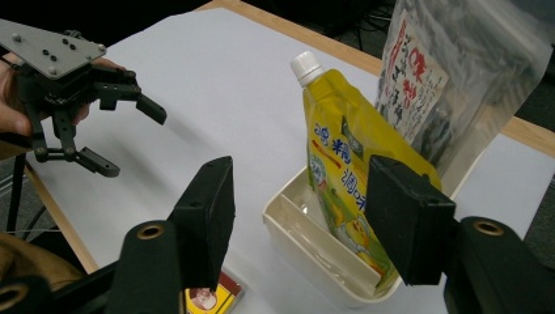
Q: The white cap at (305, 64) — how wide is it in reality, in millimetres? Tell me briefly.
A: The span of the white cap at (305, 64) from edge to edge is 19 mm.
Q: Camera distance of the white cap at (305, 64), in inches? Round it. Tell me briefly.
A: Along the camera's viewing axis, the white cap at (305, 64) is 8 in out.
